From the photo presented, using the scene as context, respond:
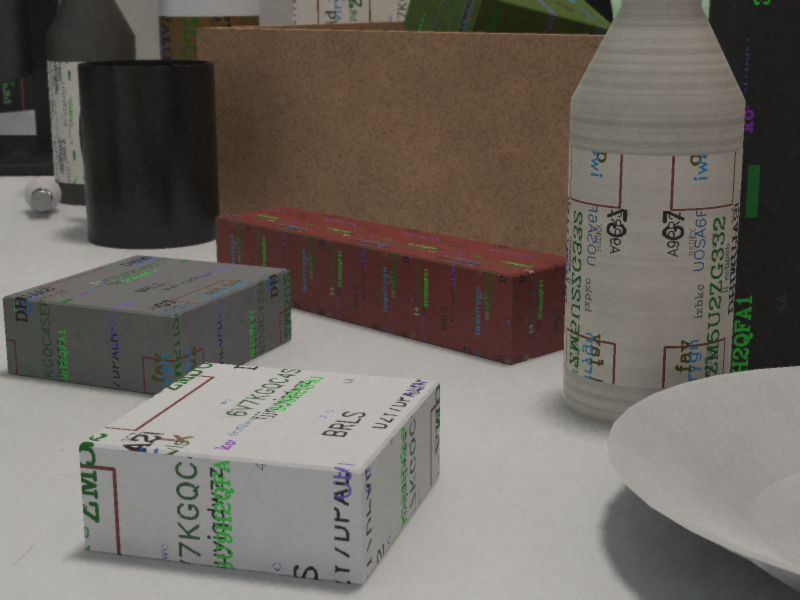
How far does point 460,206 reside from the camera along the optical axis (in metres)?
0.725

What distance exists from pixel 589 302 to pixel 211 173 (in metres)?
0.372

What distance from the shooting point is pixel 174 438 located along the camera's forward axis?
0.335 m

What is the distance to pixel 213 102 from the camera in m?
0.752

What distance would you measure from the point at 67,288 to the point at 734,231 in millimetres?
251

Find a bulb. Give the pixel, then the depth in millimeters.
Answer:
(42, 194), 831 millimeters

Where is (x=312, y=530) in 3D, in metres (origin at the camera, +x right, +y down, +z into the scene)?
(-0.022, 0.057, 0.319)

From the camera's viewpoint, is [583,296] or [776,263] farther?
[776,263]

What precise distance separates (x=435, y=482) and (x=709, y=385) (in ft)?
0.301

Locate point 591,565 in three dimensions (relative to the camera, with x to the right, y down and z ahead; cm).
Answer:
(4.9, 6.8, 33.1)

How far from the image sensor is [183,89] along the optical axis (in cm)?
72.6

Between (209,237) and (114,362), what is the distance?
11.39 inches

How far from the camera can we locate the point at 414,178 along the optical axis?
0.741m

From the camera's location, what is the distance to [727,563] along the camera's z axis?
0.332 meters

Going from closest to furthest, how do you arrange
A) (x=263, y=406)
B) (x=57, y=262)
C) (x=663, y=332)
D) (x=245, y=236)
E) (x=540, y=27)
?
(x=263, y=406) → (x=663, y=332) → (x=245, y=236) → (x=57, y=262) → (x=540, y=27)

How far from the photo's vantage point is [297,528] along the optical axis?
321mm

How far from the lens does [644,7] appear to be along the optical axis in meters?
0.416

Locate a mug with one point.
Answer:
(149, 152)

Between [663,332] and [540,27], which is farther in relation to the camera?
[540,27]
